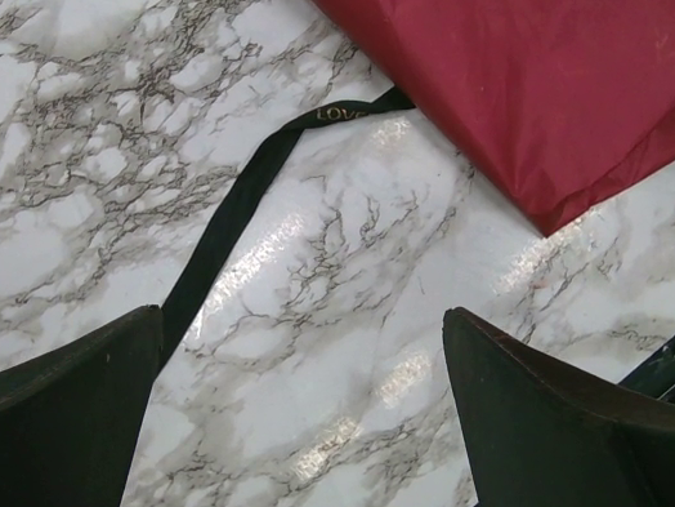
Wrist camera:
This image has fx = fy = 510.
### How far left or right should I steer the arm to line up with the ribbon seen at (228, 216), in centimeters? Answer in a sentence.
The sideways correction needed to align the end effector with the ribbon seen at (228, 216) is 6.0 cm to the left.

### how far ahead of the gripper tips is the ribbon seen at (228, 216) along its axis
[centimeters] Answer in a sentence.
In the gripper's forward direction, the gap from the tips to the ribbon seen at (228, 216) measures 17.1 cm.

